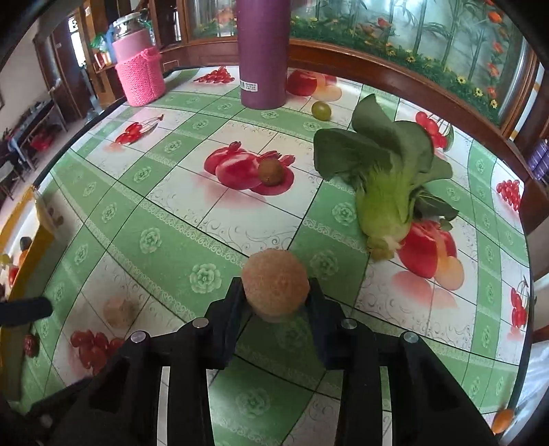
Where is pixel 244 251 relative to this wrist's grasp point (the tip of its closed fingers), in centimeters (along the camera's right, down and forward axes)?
(-2.1, -2.1, 1.6)

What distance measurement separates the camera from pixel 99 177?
0.185 m

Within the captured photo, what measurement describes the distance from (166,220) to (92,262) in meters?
0.084

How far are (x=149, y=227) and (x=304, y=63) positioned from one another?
100.7 centimetres

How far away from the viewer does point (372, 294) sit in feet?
0.427

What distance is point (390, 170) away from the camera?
124mm

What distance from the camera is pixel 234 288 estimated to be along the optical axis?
104 millimetres

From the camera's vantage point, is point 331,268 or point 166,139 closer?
point 331,268

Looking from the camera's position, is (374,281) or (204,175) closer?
(374,281)

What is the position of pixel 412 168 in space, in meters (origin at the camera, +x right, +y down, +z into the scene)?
(0.098, -0.042, 0.121)

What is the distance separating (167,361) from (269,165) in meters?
0.147

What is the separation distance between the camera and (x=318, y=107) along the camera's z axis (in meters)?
0.224

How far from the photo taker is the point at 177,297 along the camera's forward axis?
126 millimetres

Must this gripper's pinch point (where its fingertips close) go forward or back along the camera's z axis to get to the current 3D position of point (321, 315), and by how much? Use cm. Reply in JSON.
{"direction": "back", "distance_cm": 4.6}

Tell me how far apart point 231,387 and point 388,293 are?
0.122 metres

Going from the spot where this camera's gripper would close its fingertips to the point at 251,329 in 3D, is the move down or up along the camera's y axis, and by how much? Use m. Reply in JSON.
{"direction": "down", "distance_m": 0.025}

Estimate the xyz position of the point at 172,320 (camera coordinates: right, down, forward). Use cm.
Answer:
(-6.6, 6.0, 11.8)

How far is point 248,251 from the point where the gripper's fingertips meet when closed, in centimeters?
3.2

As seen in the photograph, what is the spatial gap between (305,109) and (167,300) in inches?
10.60

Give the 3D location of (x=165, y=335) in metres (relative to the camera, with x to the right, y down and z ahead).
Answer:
(-0.045, 0.045, 0.072)

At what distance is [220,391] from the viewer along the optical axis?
97 millimetres

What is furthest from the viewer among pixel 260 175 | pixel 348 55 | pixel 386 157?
pixel 348 55

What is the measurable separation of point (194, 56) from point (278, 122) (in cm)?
119.6

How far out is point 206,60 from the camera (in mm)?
884

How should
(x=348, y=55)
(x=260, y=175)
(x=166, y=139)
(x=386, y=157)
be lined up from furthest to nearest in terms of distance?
(x=348, y=55), (x=166, y=139), (x=260, y=175), (x=386, y=157)

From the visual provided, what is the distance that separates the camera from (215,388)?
9.8 centimetres

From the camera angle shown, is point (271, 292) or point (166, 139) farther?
point (166, 139)
